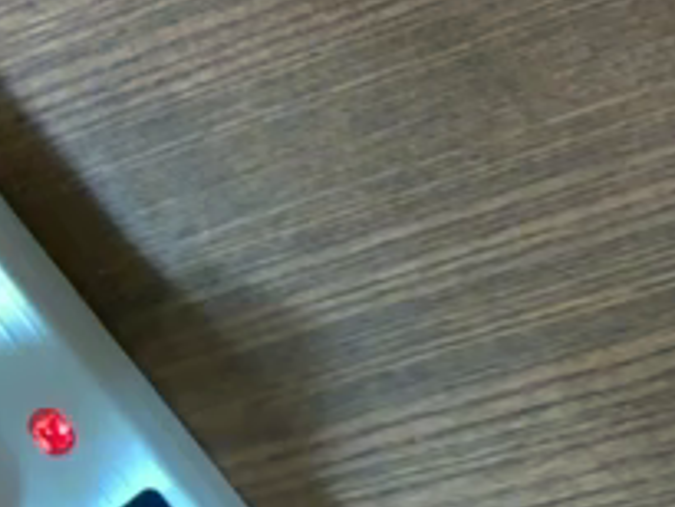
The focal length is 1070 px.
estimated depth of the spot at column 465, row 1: 0.172 m
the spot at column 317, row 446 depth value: 0.177 m
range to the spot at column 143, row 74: 0.186 m
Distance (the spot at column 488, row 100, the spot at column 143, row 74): 0.059 m
